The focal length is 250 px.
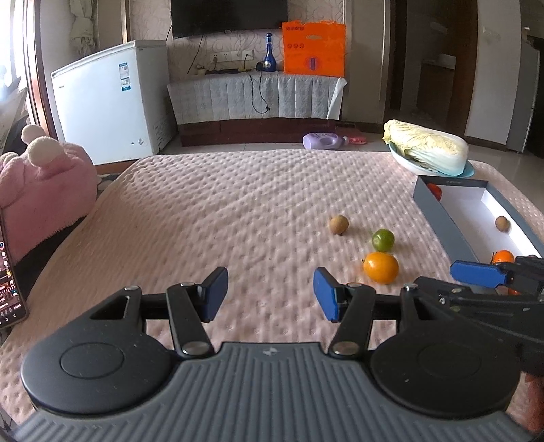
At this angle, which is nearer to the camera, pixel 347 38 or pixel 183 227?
pixel 183 227

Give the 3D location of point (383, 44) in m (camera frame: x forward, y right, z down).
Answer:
(1.607, 0.926, -1.397)

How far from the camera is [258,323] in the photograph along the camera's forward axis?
216 mm

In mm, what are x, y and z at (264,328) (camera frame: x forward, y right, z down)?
(212, -7, 104)

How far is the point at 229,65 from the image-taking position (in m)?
1.805

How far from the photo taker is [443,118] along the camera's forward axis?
2412mm

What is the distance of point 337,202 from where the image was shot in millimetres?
371

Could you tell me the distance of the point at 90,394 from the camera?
3.5cm

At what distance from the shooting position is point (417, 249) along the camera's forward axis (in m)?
0.284

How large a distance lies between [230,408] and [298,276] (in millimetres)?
226

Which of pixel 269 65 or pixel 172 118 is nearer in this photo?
pixel 269 65

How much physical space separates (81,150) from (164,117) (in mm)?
1581

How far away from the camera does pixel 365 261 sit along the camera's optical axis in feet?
0.820

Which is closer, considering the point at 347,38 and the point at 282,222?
the point at 282,222

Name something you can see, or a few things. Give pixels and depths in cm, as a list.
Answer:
- pink quilted cover (238, 204): 37.0 cm

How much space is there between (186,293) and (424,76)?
377.4 centimetres

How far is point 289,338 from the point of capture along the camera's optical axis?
8.02 inches

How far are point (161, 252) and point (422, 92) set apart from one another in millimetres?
3716
